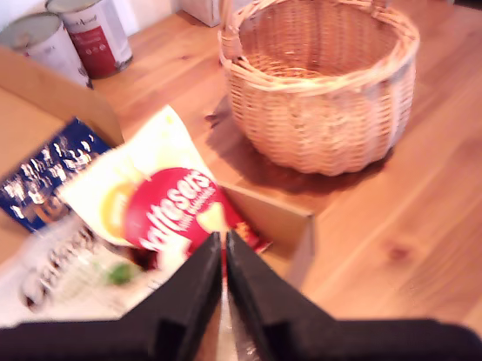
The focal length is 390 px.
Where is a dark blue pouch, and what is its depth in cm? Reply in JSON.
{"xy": [48, 172], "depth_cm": 35.6}
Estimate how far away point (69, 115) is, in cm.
41.8
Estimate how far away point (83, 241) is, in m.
0.34
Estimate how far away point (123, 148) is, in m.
0.35
